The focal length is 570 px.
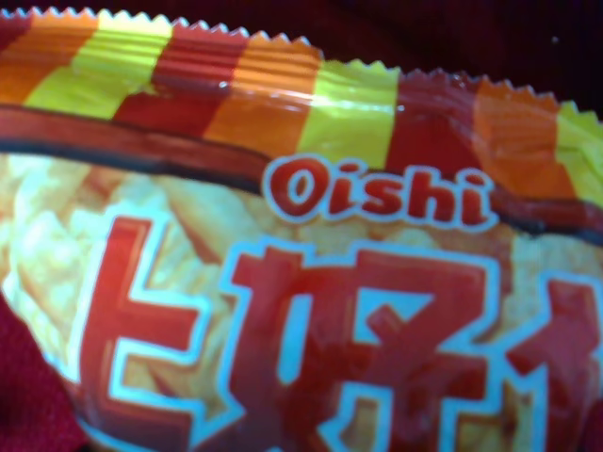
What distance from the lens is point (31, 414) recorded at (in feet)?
0.496

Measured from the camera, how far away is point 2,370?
0.144 meters

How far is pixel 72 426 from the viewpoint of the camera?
0.154 m

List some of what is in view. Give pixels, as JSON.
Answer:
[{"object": "bag", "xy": [301, 282]}]
